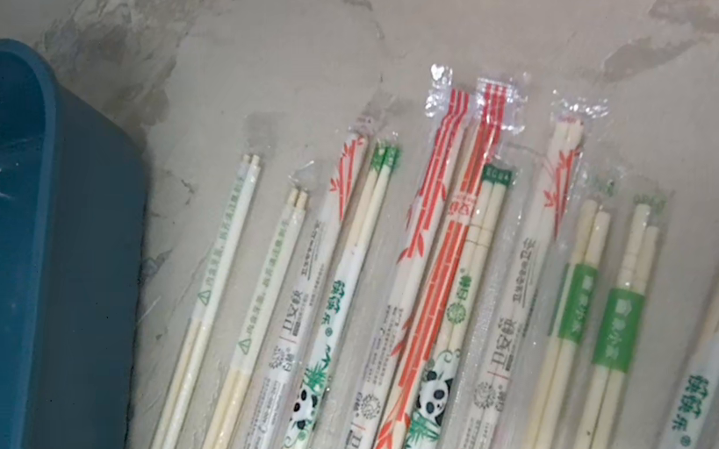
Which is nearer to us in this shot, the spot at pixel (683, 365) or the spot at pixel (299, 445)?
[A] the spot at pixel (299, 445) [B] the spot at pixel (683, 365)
B
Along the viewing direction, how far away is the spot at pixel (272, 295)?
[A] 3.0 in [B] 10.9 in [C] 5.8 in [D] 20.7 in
B
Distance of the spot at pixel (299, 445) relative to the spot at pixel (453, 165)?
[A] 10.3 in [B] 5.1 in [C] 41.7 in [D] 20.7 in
B
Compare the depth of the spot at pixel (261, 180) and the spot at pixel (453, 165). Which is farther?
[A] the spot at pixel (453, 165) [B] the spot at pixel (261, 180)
B
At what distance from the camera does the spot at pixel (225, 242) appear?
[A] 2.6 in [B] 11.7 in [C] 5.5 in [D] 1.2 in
B
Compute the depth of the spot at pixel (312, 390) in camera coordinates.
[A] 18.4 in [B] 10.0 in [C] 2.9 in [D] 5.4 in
B
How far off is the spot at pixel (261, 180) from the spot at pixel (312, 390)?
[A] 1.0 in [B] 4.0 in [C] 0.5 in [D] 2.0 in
B
